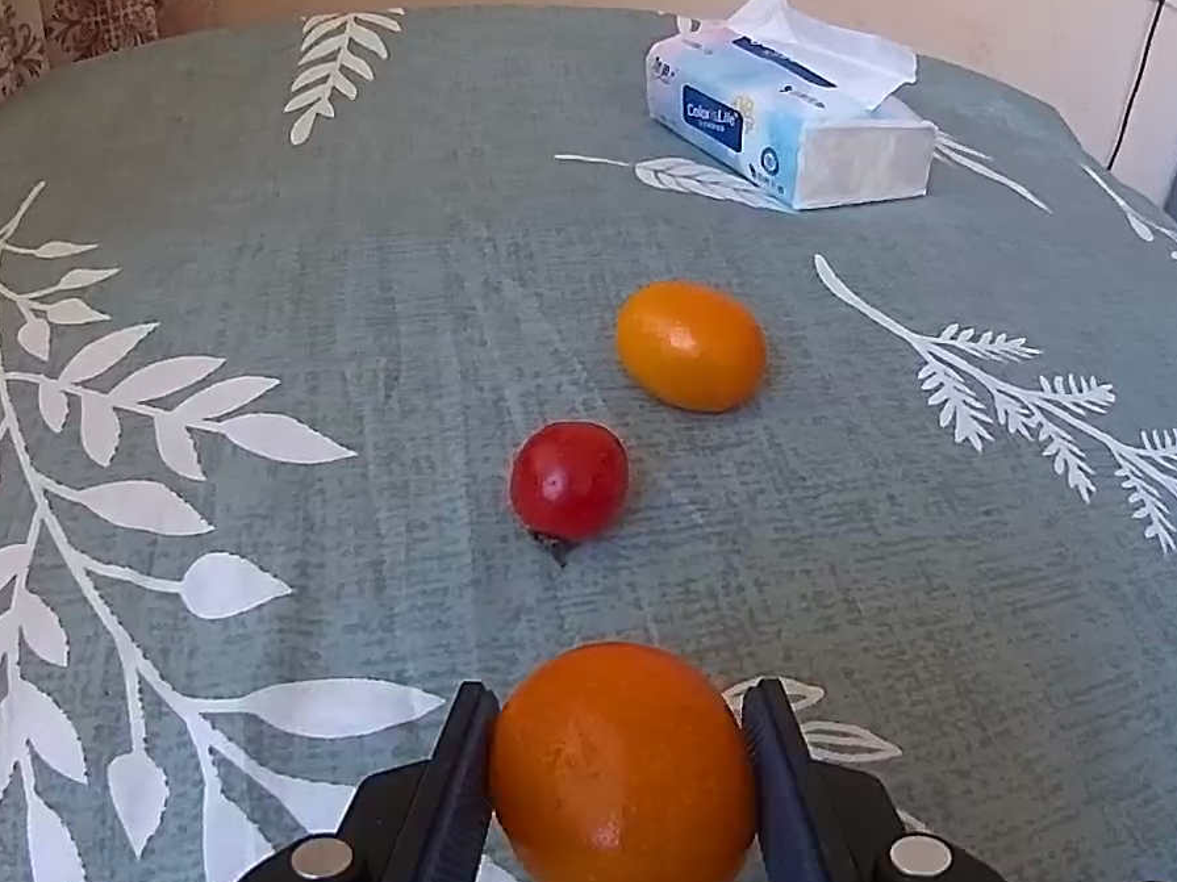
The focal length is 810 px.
**Question:** With two side-by-side cameras at this spot, which would have the smaller pixel offset between views: the tissue pack or the orange at pixel x=617, y=753?
**Answer:** the tissue pack

**Question:** Which of the tissue pack or the orange at pixel x=617, y=753 could the wrist camera touch with a longer straight move?
**Answer:** the tissue pack

**Question:** If I'm setting the tissue pack down, will it need less room than the small red tomato at pixel x=574, y=468?
**Answer:** no

**Question:** If an opening were sized for the small red tomato at pixel x=574, y=468 but the tissue pack needed to pass through, would it be too wide or too narrow?
**Answer:** too narrow

**Question:** Suppose the image is mirrored top-to-bottom; is the small red tomato at pixel x=574, y=468 then positioned lower in it than the tissue pack?
**Answer:** no

**Question:** If the picture were mirrored top-to-bottom, would the tissue pack then sit nearer the top edge than the orange at pixel x=617, y=753?
**Answer:** no

